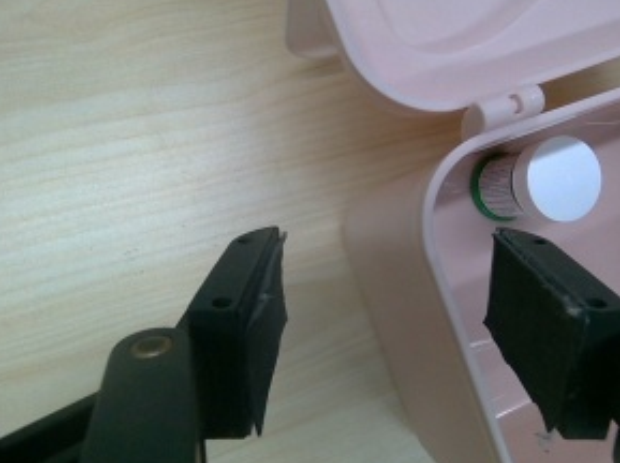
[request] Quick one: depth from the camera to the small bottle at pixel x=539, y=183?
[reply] 0.210 m
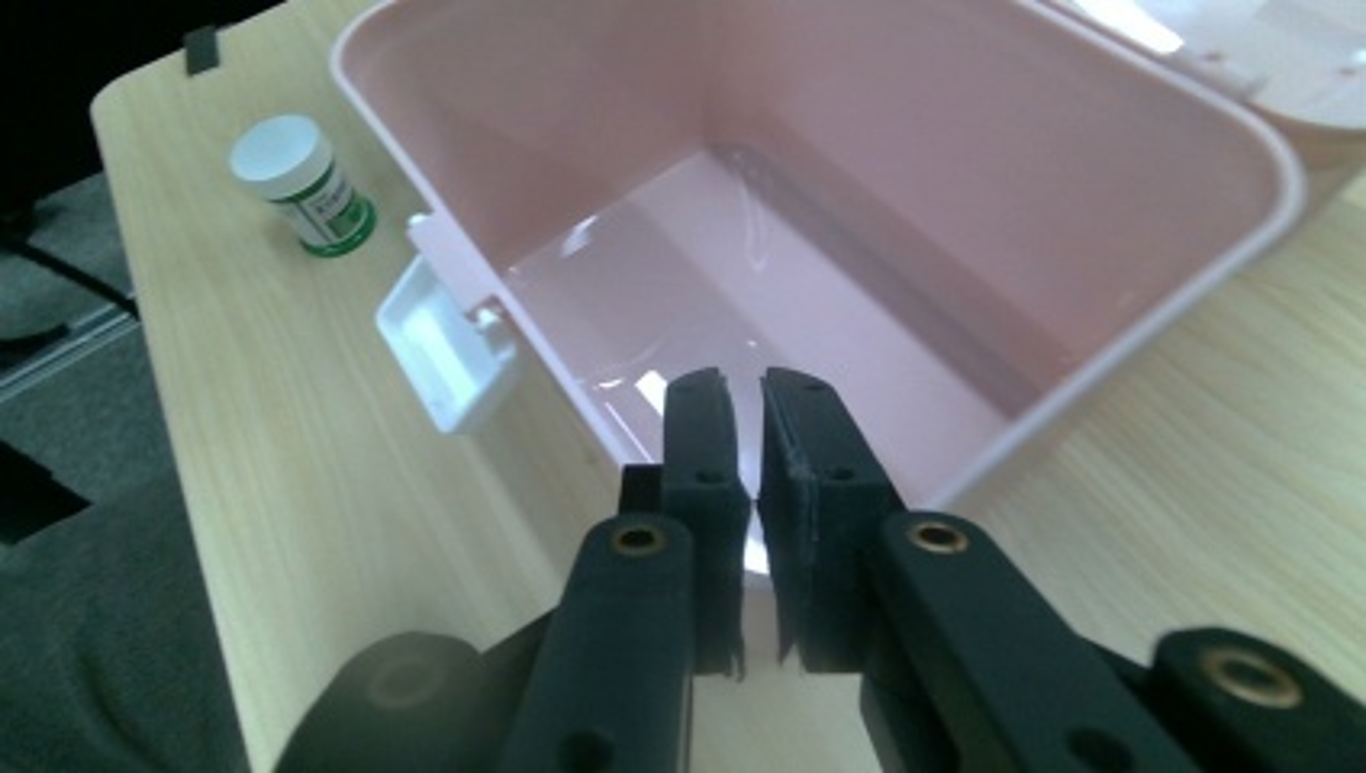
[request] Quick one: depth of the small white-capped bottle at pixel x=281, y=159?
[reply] 0.300 m
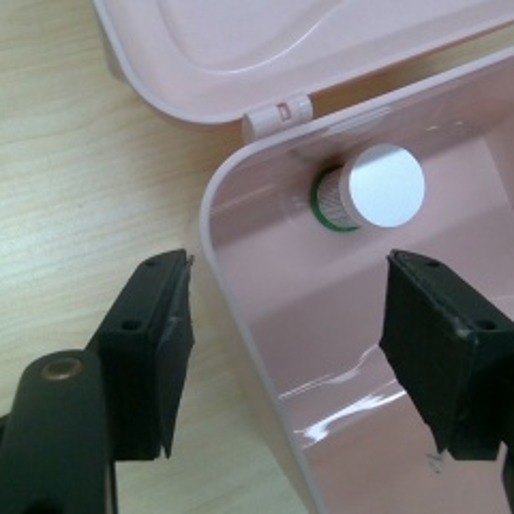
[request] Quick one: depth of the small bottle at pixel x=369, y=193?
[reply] 0.219 m
